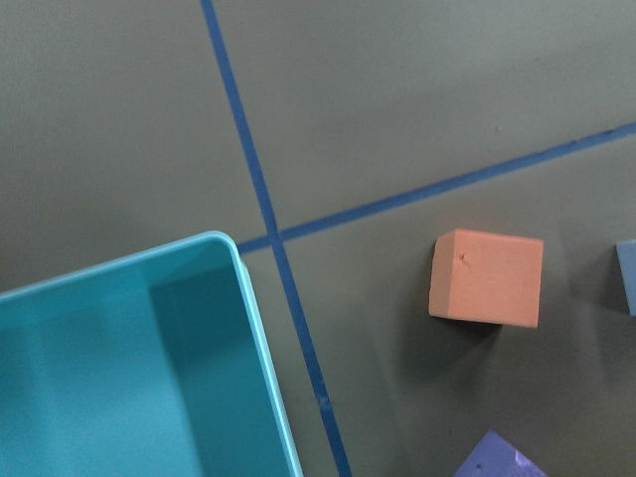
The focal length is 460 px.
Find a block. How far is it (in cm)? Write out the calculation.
Location: (487, 273)
Edges: (432, 271), (539, 283)
Apparent span = sqrt((539 - 432)^2 + (283 - 271)^2) = 108 px
Actual span: about 7.7 cm
Distance = focal length * actual span / apparent span = 460 * 7.7 / 108 = 32.8 cm
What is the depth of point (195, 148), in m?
0.393
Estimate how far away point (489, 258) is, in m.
0.331
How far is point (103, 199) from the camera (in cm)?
38.7
